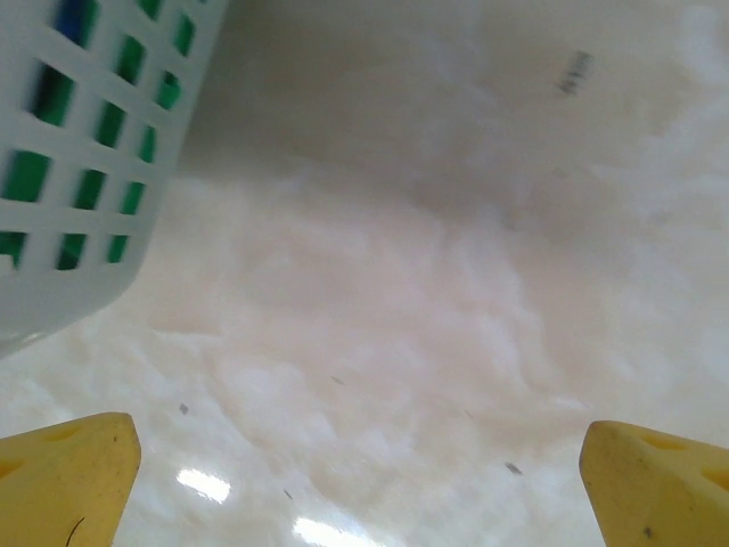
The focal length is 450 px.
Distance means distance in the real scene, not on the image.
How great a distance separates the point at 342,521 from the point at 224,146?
0.133 m

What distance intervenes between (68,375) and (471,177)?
0.498 ft

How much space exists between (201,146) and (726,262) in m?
0.175

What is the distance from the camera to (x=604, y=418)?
0.491 ft

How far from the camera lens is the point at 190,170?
0.147 meters

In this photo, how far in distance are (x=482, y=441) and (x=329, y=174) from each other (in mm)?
103

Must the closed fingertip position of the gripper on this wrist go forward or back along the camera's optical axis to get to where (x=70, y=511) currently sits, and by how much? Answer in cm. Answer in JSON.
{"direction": "back", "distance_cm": 2.0}

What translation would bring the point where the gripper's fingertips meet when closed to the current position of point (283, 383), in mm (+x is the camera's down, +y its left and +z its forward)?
(2, 26, 58)

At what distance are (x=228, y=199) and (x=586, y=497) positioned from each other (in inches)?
6.19

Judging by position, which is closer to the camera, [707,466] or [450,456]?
[707,466]

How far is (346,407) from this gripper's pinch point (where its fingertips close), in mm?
59

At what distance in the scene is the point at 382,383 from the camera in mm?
150

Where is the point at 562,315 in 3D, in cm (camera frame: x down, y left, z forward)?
(1.2, -6.8, 14.7)

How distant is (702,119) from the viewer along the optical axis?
14.1 cm

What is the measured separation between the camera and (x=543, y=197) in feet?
0.474

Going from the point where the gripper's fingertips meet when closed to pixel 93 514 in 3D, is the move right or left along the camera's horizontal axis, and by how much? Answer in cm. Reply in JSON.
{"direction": "left", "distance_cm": 4.8}

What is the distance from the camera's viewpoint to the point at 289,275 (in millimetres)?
148

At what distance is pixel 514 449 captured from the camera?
0.496 ft

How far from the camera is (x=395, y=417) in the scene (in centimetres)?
15.1

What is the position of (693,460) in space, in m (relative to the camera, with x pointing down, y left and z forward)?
(0.030, -0.055, 0.072)

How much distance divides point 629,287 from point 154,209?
0.156 m

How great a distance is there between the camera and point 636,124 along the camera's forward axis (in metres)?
0.142

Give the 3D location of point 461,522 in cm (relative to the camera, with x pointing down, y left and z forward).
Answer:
(8.5, -3.6, 15.4)

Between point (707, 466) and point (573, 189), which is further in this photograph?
point (573, 189)

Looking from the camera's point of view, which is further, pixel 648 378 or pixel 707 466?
pixel 648 378
